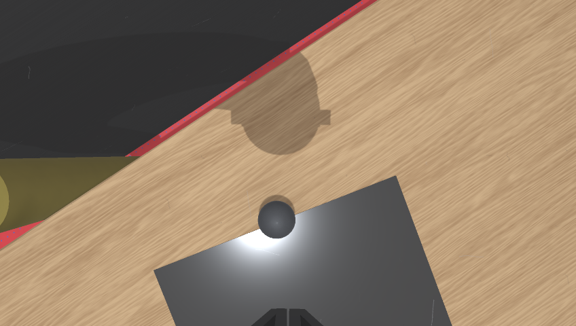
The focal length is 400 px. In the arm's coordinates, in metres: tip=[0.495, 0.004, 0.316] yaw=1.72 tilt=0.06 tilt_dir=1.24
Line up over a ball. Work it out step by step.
Ball: at (276, 219)
Spot straight below the gripper: (274, 203)
Error right in the image ≈ 0.003 m
Error up in the image ≈ -0.016 m
Image right, in the arm's axes = (cos(yaw), sin(yaw)) = (cos(1.72), sin(1.72)) = (-0.149, 0.989)
Image up, in the arm's axes = (-sin(yaw), cos(yaw)) = (-0.989, -0.149)
Move = error right × image right + error up × image up = 0.003 × (-0.149, 0.989) + (-0.016) × (-0.989, -0.149) = (0.015, 0.005) m
New position = tip + move = (0.495, 0.004) + (0.015, 0.005) = (0.510, 0.009) m
Length of the move = √(0.015² + 0.005²) = 0.016 m
Lined up to begin with (within 0.02 m)? 0.016 < 0.02, so yes
